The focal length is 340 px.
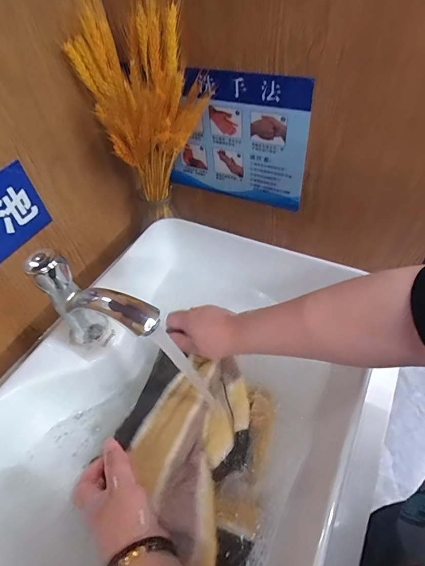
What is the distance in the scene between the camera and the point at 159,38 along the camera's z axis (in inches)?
16.54

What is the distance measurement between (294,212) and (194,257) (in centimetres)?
17.8

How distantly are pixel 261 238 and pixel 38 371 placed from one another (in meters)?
0.407

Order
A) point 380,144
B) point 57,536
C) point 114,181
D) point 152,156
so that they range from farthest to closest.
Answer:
point 114,181, point 152,156, point 380,144, point 57,536

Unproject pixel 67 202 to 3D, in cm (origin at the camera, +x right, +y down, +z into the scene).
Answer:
(-22.0, -12.4, 51.5)

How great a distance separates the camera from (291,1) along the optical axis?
1.168 ft

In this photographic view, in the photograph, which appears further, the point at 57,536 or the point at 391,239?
the point at 391,239

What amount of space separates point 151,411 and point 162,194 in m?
0.340

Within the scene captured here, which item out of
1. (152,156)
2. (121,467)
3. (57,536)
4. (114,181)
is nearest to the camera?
(121,467)

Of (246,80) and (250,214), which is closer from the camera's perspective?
(246,80)

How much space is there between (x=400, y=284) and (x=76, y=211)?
0.462 m

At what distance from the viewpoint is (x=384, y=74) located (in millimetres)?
360

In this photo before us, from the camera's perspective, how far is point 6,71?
1.246 ft

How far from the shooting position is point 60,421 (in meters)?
0.445

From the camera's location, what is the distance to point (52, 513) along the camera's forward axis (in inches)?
14.99

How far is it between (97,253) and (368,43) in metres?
0.485

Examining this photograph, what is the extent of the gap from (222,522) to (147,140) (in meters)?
0.466

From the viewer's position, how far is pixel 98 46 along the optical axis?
436mm

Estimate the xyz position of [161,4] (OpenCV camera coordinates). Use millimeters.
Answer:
(-61, -333, 400)

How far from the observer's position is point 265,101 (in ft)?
1.453

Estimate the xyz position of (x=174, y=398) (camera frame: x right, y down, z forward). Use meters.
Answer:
(-0.047, 0.142, 0.422)

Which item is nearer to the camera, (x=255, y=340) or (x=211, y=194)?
(x=255, y=340)

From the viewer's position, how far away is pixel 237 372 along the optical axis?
17.97 inches
